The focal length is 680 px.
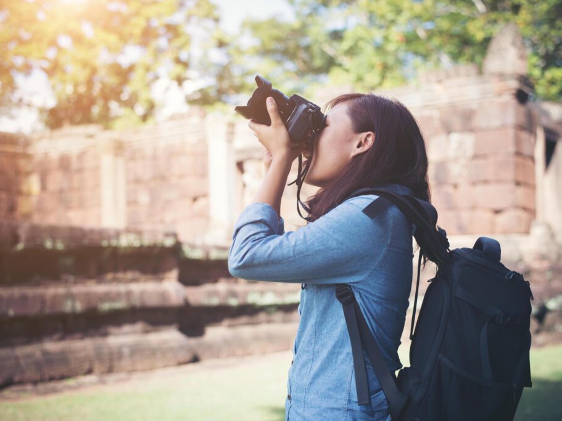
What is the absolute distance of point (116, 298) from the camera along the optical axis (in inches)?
215

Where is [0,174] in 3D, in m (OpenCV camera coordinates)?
(-6.40, -0.83, 15.56)

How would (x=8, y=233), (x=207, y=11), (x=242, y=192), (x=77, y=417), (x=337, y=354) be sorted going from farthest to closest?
(x=207, y=11), (x=242, y=192), (x=8, y=233), (x=77, y=417), (x=337, y=354)

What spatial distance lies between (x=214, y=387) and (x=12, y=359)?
143 cm

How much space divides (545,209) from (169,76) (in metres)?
15.1

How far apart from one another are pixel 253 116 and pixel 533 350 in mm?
6741

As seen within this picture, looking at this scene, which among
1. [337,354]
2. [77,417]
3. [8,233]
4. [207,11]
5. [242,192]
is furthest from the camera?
[207,11]

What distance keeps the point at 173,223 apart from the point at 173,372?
8532 mm

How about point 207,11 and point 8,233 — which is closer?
point 8,233

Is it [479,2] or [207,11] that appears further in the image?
[207,11]

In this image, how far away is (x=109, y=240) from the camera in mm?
5447

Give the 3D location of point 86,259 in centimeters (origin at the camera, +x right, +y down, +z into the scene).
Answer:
(-154, 38, 537)

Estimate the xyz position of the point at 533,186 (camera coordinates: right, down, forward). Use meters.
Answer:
(3.95, -0.38, 10.62)

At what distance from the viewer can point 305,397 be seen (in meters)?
1.59

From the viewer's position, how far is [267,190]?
169 cm

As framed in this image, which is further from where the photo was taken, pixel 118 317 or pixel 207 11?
pixel 207 11

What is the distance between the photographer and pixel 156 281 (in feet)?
19.7

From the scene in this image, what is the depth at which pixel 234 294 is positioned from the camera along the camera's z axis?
683 centimetres

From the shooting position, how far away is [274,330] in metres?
7.13

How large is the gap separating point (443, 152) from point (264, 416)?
291 inches

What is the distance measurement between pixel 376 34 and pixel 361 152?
20.1 metres

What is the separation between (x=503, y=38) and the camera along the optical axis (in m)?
10.5

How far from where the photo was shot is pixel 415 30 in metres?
21.5
